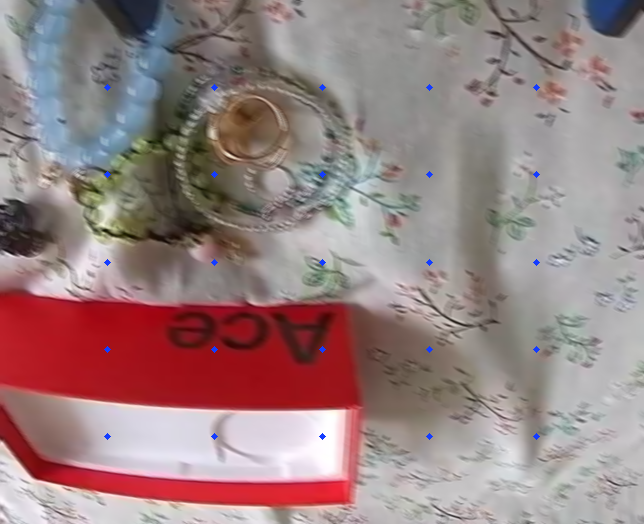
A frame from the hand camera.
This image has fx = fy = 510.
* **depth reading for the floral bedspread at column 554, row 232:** 202mm
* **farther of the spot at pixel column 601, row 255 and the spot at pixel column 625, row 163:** The spot at pixel column 601, row 255
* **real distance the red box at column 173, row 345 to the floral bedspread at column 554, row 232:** 169mm
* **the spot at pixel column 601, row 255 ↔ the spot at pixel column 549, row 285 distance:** 29mm
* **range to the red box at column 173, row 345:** 207mm
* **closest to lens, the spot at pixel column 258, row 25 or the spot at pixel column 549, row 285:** The spot at pixel column 258, row 25
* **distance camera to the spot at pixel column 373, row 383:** 262mm
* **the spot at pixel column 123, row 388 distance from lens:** 187mm
